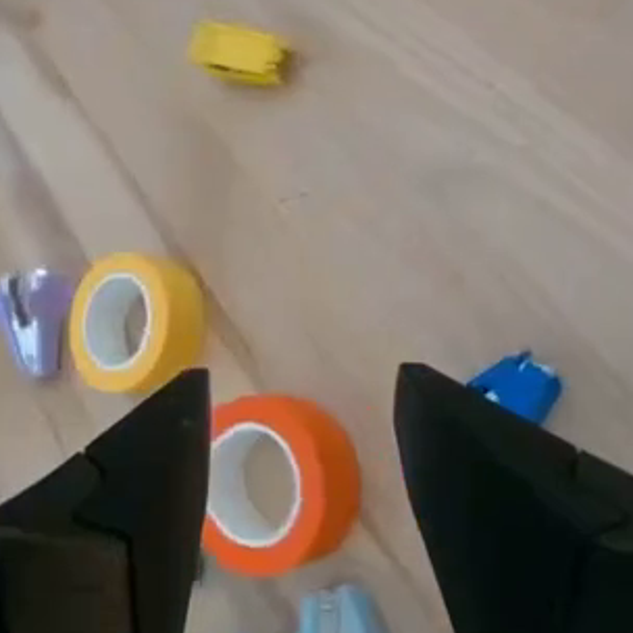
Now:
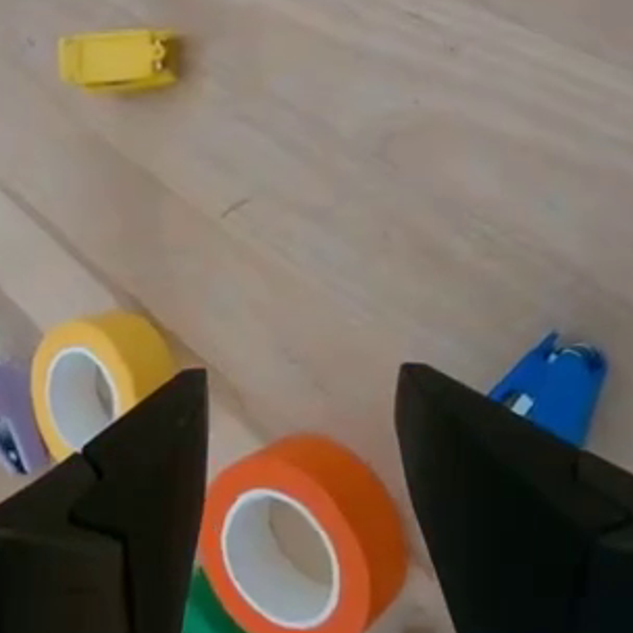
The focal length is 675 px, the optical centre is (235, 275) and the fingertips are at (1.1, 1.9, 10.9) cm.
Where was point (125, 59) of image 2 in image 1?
[248, 53]
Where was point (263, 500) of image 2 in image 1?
[253, 433]
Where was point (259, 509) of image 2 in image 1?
[244, 444]
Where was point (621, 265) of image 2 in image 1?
[593, 313]
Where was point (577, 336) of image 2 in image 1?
[544, 359]
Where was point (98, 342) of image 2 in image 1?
[146, 274]
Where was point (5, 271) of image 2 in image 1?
[71, 201]
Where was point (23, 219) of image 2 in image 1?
[103, 162]
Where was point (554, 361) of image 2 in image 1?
[522, 370]
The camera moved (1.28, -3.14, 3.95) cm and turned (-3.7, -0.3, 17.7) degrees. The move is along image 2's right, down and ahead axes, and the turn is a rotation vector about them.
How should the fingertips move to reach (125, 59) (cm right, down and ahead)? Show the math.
In image 1: (248, 53)
Lens distortion: small
Without the rotation = (248, 53) rotated by (3.7, 0.3, -17.7) degrees = (175, 11)
Shift in x = 175 - 125 = 50 px
Pixels from centre = 175 - 235 = -60 px
Depth = (focal length * move right - pixels from centre * move ahead) / shift = (675 * 1.28 - (-60) * 3.95) / 50 = (864 - (-237)) / 50 = 1101 / 50 = 22.0 cm
Right of the camera = (x - centre x) * depth / focal length = (125 - 235) * 22.0 / 675 = -3.6 cm
Down from the camera = (y - centre y) * depth / focal length = (59 - 275) * 22.0 / 675 = -7.0 cm
Offset = (right, down, depth) - fingertips = (-3.6, -7.0, 22.0) - (1.1, 1.9, 10.9) = (-4.7, -8.9, 11.1) cm
Between the fingers? no
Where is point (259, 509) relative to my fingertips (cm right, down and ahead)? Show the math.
In image 1: (244, 444)
Lens distortion: small
Without the rotation = (244, 444) rotated by (3.7, 0.3, -17.7) degrees = (291, 388)
Shift in y = 388 - 509 = -121 px
Pixels from centre = 388 - 275 = 113 px
Depth = (focal length * move down - pixels from centre * move ahead) / shift = (675 * (-3.14) - 113 * 3.95) / (-121) = (-2119.5 - 446.35) / (-121) = -2565.85 / (-121) = 21.2 cm
Right of the camera = (x - centre x) * depth / focal length = (259 - 235) * 21.2 / 675 = 0.8 cm
Down from the camera = (y - centre y) * depth / focal length = (509 - 275) * 21.2 / 675 = 7.3 cm
Offset = (right, down, depth) - fingertips = (0.8, 7.3, 21.2) - (1.1, 1.9, 10.9) = (-0.3, 5.4, 10.3) cm
Between the fingers? no
